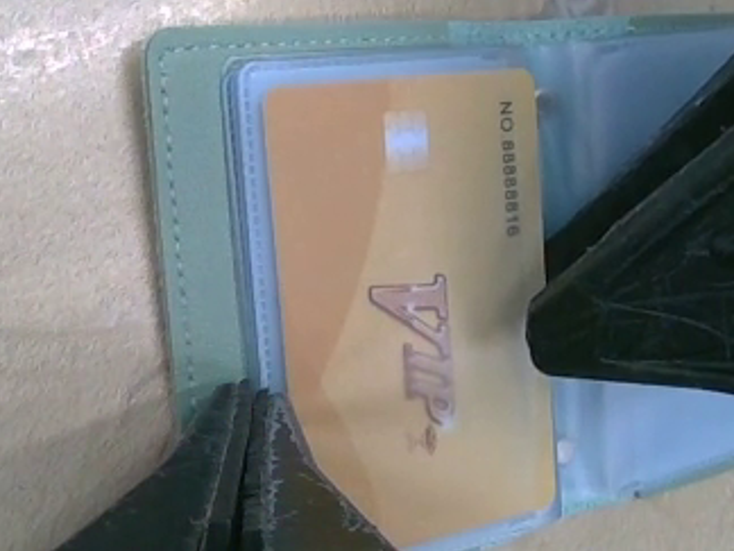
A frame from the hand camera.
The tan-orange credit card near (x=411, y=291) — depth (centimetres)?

Approx. 15.7 cm

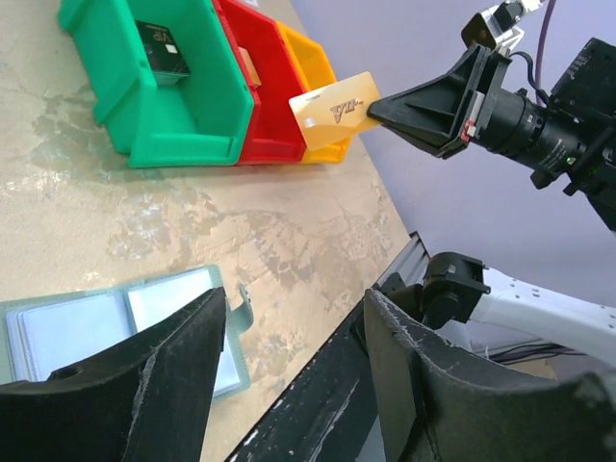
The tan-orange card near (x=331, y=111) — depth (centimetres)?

Approx. 34.8 cm

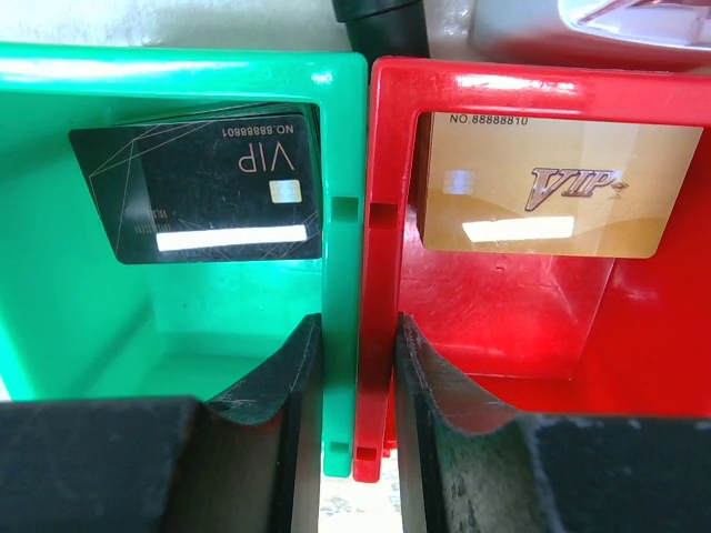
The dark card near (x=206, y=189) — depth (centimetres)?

Approx. 14.8 cm

